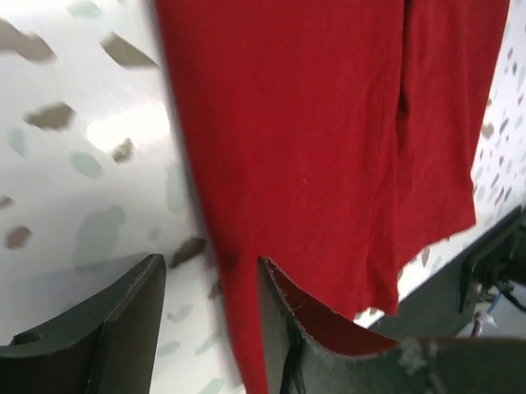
<question>Is the target, the red cloth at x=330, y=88, left or right of where the fingers are?</question>
<answer>Pretty sure it's right.</answer>
<question>Looking down the gripper's axis, how far ahead of the tips is the red cloth?</question>
<answer>The red cloth: 7.0cm.</answer>
